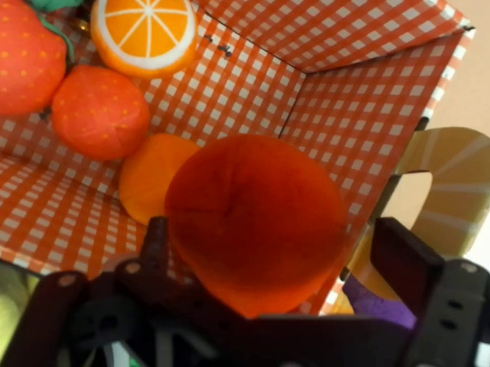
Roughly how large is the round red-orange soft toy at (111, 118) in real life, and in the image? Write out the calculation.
Actual size: about 4.8 cm
Edge pixels: (56, 91), (145, 135)
Size in the image = sqrt((145 - 56)^2 + (135 - 91)^2) = 99 px
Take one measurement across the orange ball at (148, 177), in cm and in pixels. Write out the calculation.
Actual size: about 5.0 cm
Edge pixels: (129, 214), (172, 134)
Size in the image = sqrt((172 - 129)^2 + (214 - 134)^2) = 91 px
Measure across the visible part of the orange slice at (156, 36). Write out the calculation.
Actual size: about 5.2 cm
Edge pixels: (92, 36), (196, 36)
Size in the image = 196 - 92 = 104 px
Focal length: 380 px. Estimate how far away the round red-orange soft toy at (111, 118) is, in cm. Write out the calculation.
Depth = focal length * actual size / size in the image = 380 * 4.8 / 99 = 18.4 cm
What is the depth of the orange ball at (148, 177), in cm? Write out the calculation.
Depth = focal length * actual size / size in the image = 380 * 5.0 / 91 = 20.9 cm
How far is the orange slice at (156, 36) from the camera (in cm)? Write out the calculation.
Depth = focal length * actual size / size in the image = 380 * 5.2 / 104 = 19.0 cm
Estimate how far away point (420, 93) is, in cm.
17.3
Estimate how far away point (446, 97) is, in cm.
27.1
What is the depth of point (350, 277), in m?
0.257
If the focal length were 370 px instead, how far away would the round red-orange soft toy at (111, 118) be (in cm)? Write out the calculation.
Depth = focal length * actual size / size in the image = 370 * 4.8 / 99 = 17.9 cm
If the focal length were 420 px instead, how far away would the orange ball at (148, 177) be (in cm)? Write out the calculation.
Depth = focal length * actual size / size in the image = 420 * 5.0 / 91 = 23.1 cm
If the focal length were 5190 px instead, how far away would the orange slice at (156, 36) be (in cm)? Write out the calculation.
Depth = focal length * actual size / size in the image = 5190 * 5.2 / 104 = 259.5 cm
